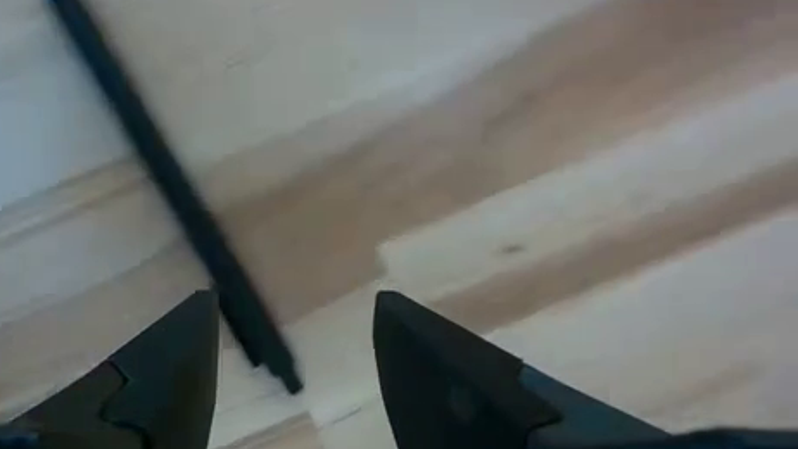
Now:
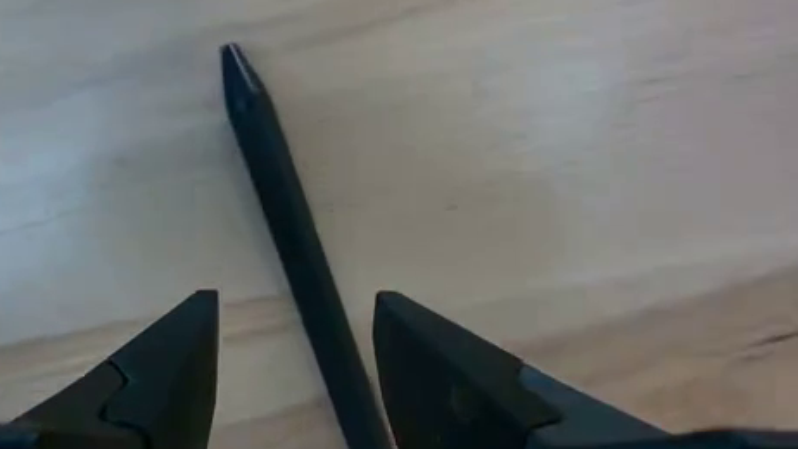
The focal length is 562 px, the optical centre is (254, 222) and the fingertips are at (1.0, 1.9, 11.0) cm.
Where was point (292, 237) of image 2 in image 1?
[138, 113]
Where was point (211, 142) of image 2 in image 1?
[46, 39]
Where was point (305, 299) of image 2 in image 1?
[160, 168]
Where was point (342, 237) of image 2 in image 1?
[169, 104]
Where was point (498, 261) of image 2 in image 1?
[290, 102]
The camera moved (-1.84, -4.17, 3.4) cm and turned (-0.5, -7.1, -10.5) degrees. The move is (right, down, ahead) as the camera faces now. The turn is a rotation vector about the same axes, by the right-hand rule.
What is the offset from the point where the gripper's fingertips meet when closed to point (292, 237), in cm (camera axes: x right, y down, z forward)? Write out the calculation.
Match in image 1: (138, 113)
Lens distortion: small
Without the rotation = (138, 113) rotated by (0.5, 7.1, 10.5) degrees = (230, 97)
Parallax in y = 97 − 237 = -140 px
Pixels from centre = 97 − 222 = -125 px
Depth = (focal length × move down − pixels from centre × move ahead) ÷ parallax = (562 × (-4.17) − (-125) × 3.4) ÷ (-140) = (-2343.54 − (-425)) ÷ (-140) = -1918.54 ÷ (-140) = 13.7 cm
Right of the camera = (x − centre x) × depth ÷ focal length = (292 − 254) × 13.7 ÷ 562 = 0.9 cm
Down from the camera = (y − centre y) × depth ÷ focal length = (237 − 222) × 13.7 ÷ 562 = 0.4 cm
Offset = (right, down, depth) − fingertips = (0.9, 0.4, 13.7) − (1.0, 1.9, 11.0) = (-0.1, -1.5, 2.7) cm
Would closing now pinch that exact spot? no
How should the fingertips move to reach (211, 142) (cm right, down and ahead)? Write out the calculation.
Match in image 1: (46, 39)
Lens distortion: small
Without the rotation = (46, 39) rotated by (0.5, 7.1, 10.5) degrees = (157, 12)
Parallax in y = 12 − 142 = -130 px
Pixels from centre = 12 − 222 = -210 px
Depth = (focal length × move down − pixels from centre × move ahead) ÷ parallax = (562 × (-4.17) − (-210) × 3.4) ÷ (-130) = (-2343.54 − (-714)) ÷ (-130) = -1629.54 ÷ (-130) = 12.5 cm
Right of the camera = (x − centre x) × depth ÷ focal length = (211 − 254) × 12.5 ÷ 562 = -1.0 cm
Down from the camera = (y − centre y) × depth ÷ focal length = (142 − 222) × 12.5 ÷ 562 = -1.8 cm
Offset = (right, down, depth) − fingertips = (-1.0, -1.8, 12.5) − (1.0, 1.9, 11.0) = (-2.0, -3.7, 1.5) cm
Would closing now pinch that exact spot? no
